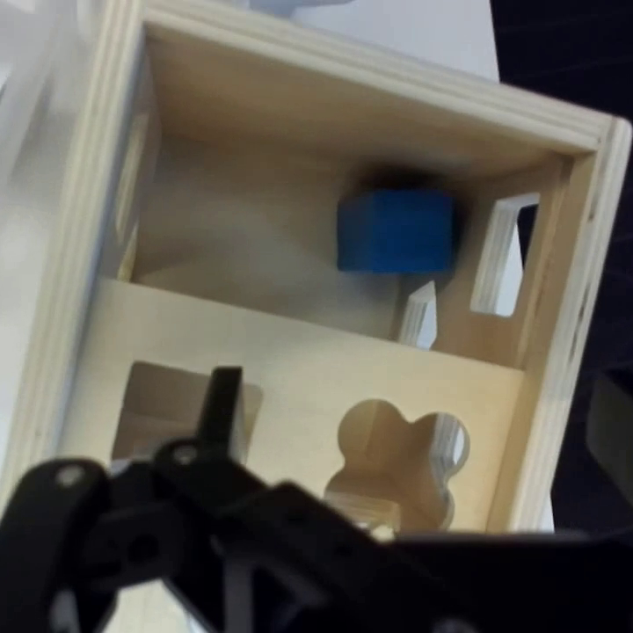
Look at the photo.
- To pick up the blue block at <399, 229>, how wide is it across? No need to be exact. Write numbers in words.
- three centimetres
- Estimate how far from the lens the blue block at <399, 229> is. No need to be exact. Write numbers in words.
- twenty-four centimetres
